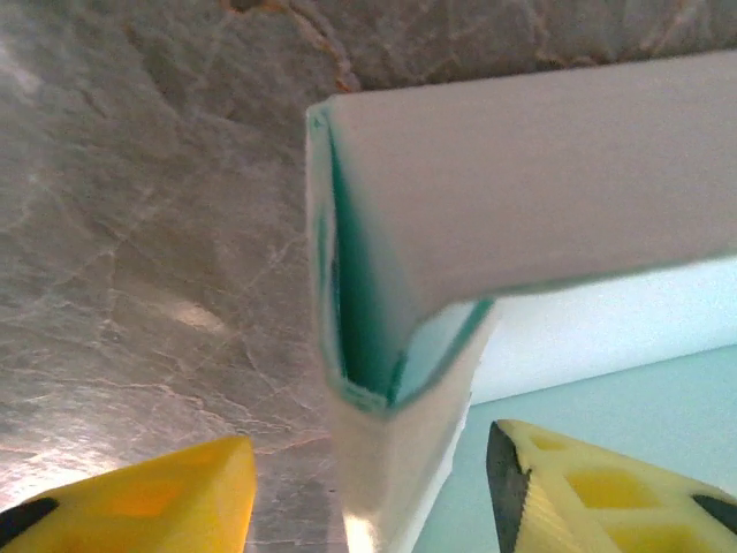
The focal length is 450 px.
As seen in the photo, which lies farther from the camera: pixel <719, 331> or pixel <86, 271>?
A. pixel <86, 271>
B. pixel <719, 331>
B

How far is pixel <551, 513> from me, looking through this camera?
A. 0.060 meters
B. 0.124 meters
A

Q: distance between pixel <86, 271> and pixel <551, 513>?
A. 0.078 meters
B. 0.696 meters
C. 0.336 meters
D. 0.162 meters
A

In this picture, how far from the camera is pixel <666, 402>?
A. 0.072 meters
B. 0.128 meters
B

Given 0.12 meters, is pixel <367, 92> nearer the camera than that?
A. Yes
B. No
A

